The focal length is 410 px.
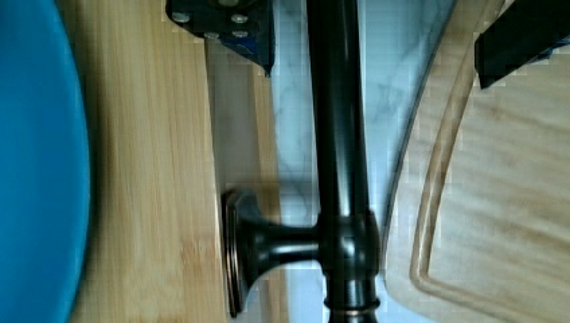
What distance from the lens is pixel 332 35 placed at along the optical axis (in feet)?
0.573

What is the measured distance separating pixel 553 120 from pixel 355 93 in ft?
0.429

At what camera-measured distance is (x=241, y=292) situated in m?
0.167

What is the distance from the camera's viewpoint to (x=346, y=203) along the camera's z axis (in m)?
0.178

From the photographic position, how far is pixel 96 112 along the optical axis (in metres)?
0.145

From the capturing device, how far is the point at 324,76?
0.177 meters

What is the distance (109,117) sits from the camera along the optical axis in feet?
0.475

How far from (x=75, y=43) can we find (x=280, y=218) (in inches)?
6.43

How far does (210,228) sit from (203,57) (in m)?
0.058

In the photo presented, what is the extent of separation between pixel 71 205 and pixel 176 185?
0.106ft

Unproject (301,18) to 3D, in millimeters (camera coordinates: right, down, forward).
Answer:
(7, -88, 264)

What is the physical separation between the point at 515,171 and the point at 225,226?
17.4cm

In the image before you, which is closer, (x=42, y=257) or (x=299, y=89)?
(x=42, y=257)

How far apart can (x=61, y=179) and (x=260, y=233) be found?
80 mm

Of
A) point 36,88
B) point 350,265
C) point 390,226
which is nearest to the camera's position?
point 36,88

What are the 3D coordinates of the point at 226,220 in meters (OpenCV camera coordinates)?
(-0.025, 0.024, 0.160)

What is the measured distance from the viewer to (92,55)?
0.144 meters

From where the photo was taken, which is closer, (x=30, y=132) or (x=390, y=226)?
(x=30, y=132)

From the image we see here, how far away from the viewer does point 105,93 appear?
144 mm

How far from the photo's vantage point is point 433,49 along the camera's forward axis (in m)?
0.254

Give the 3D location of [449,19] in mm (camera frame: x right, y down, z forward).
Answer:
(90, -78, 237)

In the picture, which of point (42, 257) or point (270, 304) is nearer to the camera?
point (42, 257)

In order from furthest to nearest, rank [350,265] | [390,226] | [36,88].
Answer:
[390,226]
[350,265]
[36,88]
